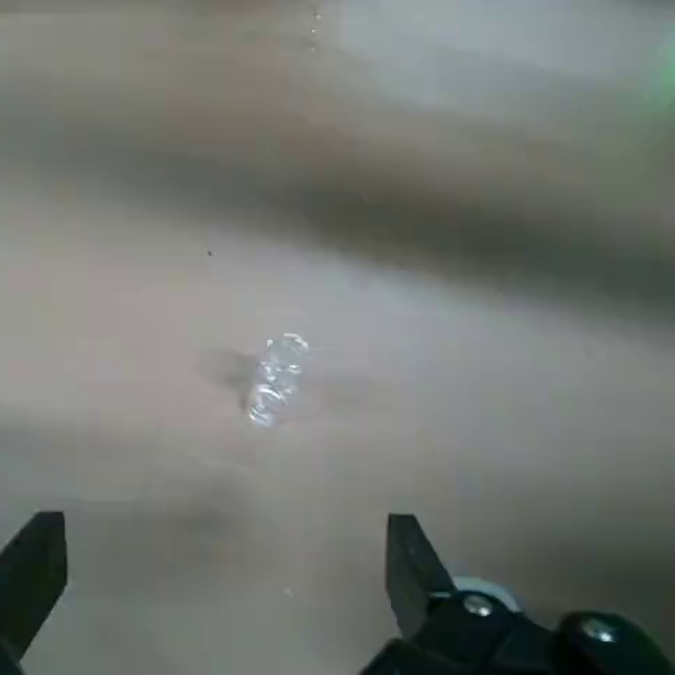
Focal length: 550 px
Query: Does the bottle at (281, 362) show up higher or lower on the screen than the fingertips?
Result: higher
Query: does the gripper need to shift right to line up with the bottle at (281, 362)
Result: yes
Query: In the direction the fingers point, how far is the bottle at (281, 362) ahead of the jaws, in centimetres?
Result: 22.4 cm
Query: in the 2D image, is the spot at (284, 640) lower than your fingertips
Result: yes
